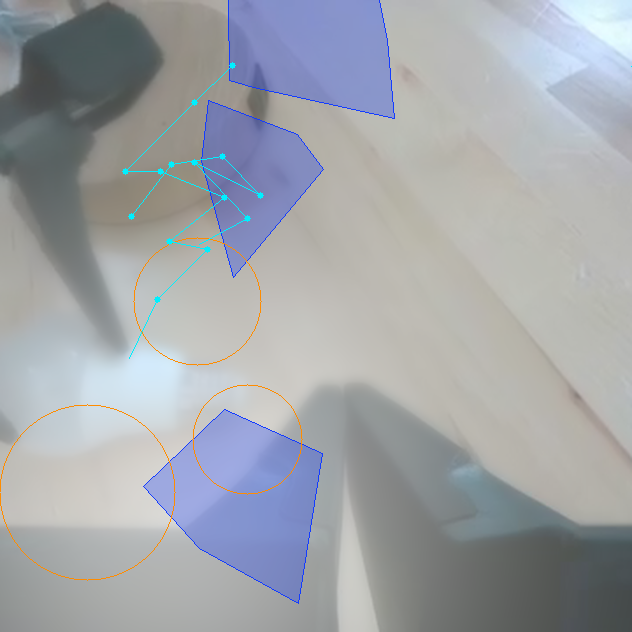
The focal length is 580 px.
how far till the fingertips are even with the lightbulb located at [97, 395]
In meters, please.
0.091 metres.

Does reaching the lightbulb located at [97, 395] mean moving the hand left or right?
It's left for the lightbulb located at [97, 395].

